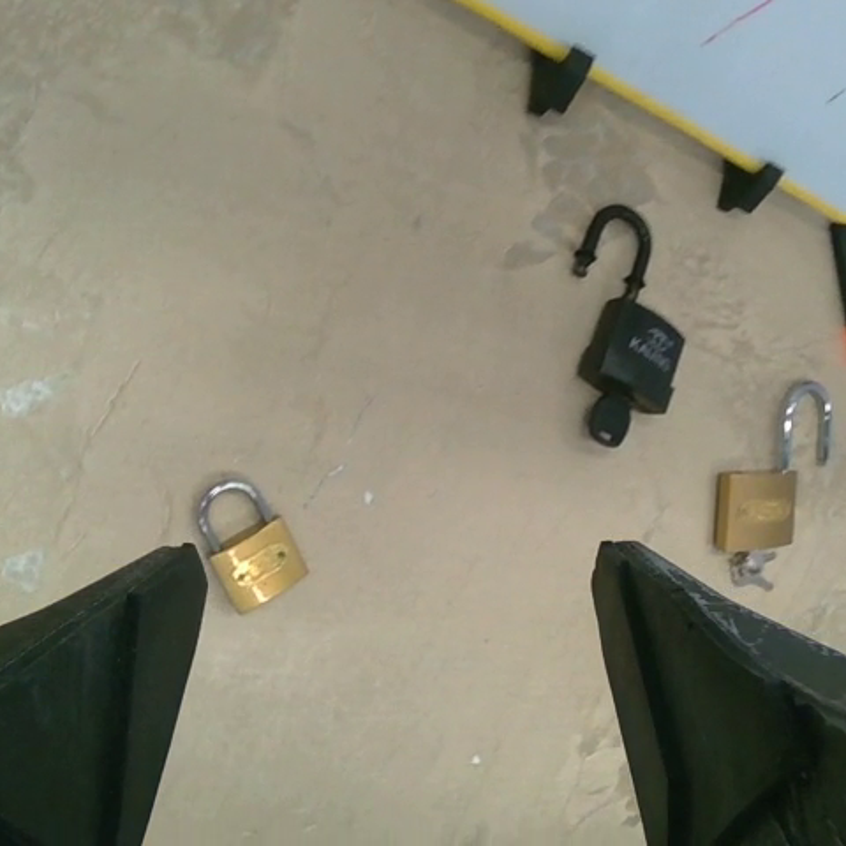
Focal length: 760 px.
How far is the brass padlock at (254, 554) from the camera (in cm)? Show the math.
Real size ≈ 5.7 cm
Edges: (218, 483), (275, 596)
Size in the image = √((275 − 218)² + (596 − 483)²) = 127 px
Depth = focal length × real size / size in the image = 760 × 5.7 / 127 = 34.1 cm
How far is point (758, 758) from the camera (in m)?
0.08
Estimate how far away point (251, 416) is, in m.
0.34
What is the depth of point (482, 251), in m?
0.39
